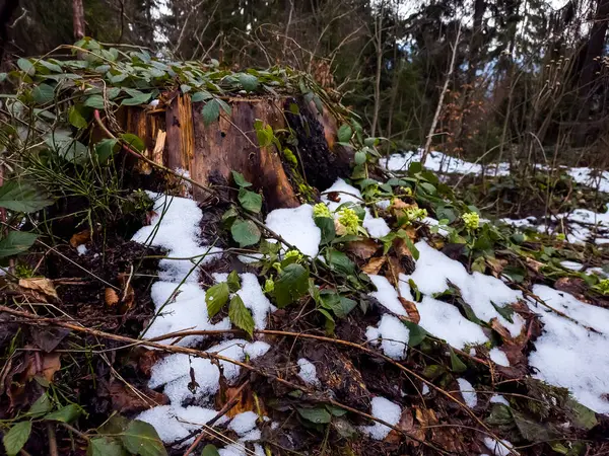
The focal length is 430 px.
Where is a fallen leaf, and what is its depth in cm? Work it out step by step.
Location: (40, 286)
Edges: (19, 280), (56, 291)
Span in pixels = √((56 − 19)² + (291 − 280)²) = 39 px
True span ≈ 5.4 cm
Distance from the camera = focal length × true span ÷ span in pixels = 430 × 5.4 ÷ 39 = 59.5 cm
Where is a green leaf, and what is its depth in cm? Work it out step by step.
Location: (291, 285)
Edges: (279, 307), (301, 266)
Span in pixels = √((301 − 279)² + (307 − 266)²) = 47 px
True span ≈ 7.1 cm
Distance from the camera = focal length × true span ÷ span in pixels = 430 × 7.1 ÷ 47 = 65.0 cm
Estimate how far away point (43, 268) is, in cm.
69.0
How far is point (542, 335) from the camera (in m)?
0.82
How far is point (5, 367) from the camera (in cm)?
52.1
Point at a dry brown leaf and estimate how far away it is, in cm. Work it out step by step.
Location: (134, 398)
Edges: (110, 396), (168, 401)
Span in pixels = √((168 − 110)² + (401 − 396)²) = 58 px
True span ≈ 7.6 cm
Distance from the camera = focal length × true span ÷ span in pixels = 430 × 7.6 ÷ 58 = 56.3 cm
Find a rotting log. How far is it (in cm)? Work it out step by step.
Location: (242, 146)
Edges: (124, 128), (349, 158)
Span in pixels = √((349 − 124)² + (158 − 128)²) = 227 px
True span ≈ 46.1 cm
Distance from the camera = focal length × true span ÷ span in pixels = 430 × 46.1 ÷ 227 = 87.3 cm
